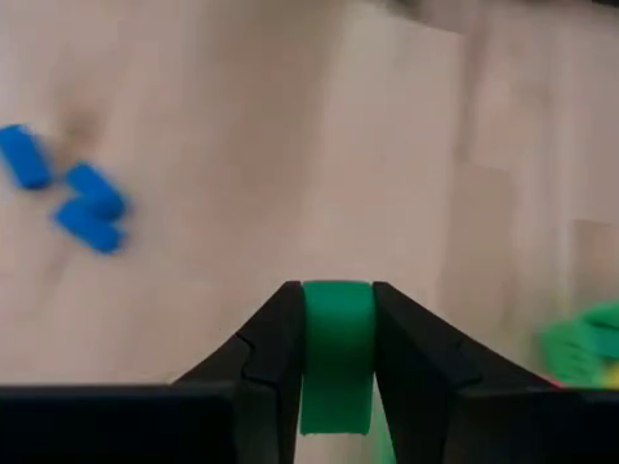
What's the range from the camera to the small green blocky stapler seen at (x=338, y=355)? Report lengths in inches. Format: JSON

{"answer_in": 3.6}

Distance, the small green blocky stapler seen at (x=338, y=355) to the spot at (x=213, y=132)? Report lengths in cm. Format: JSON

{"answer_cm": 22.3}

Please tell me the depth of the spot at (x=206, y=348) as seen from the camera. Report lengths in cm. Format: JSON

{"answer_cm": 25.1}

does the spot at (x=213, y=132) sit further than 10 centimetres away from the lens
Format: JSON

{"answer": true}

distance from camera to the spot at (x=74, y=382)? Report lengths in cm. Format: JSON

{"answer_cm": 23.8}

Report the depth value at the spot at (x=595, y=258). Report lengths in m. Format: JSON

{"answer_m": 0.294}

